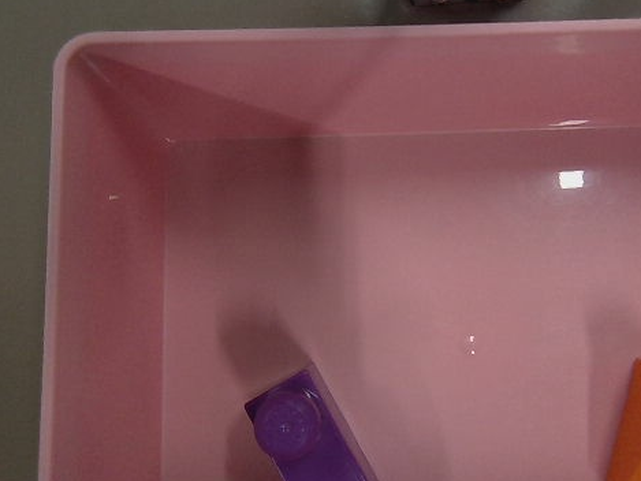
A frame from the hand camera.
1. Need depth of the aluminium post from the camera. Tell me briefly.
This photo doesn't show any aluminium post.
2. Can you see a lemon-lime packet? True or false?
false
3. Of the surface at (155,474) and the surface at (144,53), which has the smaller depth? Tell me briefly.
Going with the surface at (144,53).
4. Depth of the purple plastic brick from the viewer? Tell me briefly.
Approximately 27.3 cm.
